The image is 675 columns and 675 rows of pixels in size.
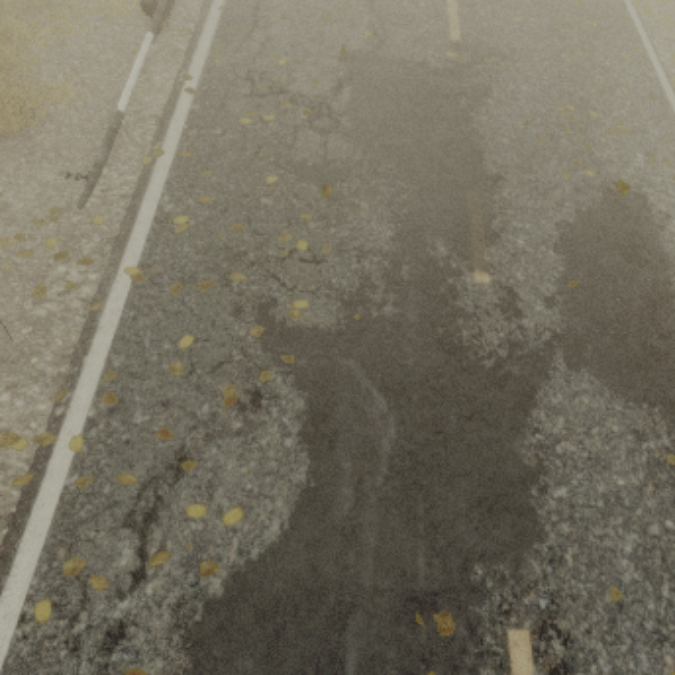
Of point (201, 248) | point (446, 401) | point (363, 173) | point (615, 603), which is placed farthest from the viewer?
point (363, 173)

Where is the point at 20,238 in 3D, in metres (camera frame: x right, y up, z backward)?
(-3.16, 1.03, -7.05)

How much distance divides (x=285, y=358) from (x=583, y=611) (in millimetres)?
3368

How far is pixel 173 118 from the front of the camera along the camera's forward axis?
8.14 metres

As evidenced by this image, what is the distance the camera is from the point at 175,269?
670 cm

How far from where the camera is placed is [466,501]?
527 cm

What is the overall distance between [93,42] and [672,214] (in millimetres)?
8226

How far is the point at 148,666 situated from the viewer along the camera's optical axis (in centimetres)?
462

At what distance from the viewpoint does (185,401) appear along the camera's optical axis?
5809 mm

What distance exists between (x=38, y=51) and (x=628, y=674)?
32.3ft

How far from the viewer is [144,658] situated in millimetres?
4646

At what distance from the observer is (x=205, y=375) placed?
19.6ft

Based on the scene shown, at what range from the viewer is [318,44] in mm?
9251

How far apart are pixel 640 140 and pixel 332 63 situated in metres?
4.62

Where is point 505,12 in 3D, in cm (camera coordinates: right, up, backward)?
(290, 558, -1029)

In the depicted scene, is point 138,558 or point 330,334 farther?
point 330,334

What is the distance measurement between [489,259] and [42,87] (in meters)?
5.96

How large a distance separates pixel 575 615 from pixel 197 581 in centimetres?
291

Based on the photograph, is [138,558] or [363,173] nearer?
[138,558]

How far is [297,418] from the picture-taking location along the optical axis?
5703 mm

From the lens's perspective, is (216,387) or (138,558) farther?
(216,387)

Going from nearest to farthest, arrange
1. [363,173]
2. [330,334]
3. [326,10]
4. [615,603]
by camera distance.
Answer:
[615,603] → [330,334] → [363,173] → [326,10]

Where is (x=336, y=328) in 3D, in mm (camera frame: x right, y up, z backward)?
(31, 94, -6273)
